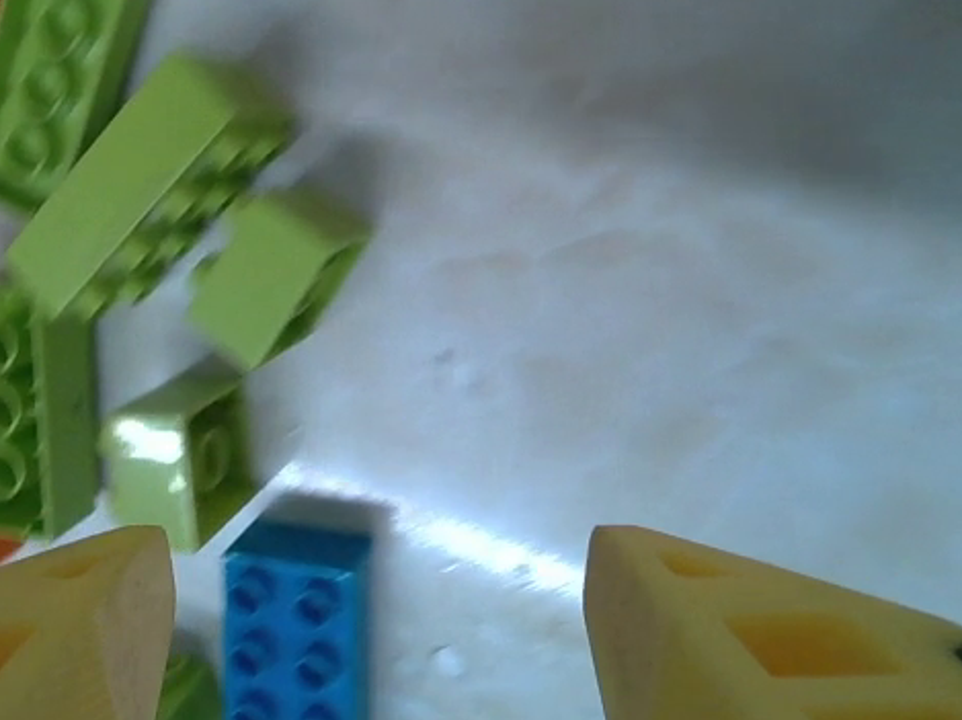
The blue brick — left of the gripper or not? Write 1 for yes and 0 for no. 1
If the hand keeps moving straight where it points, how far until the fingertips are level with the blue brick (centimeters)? 5.9 cm forward.
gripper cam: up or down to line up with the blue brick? Go down.
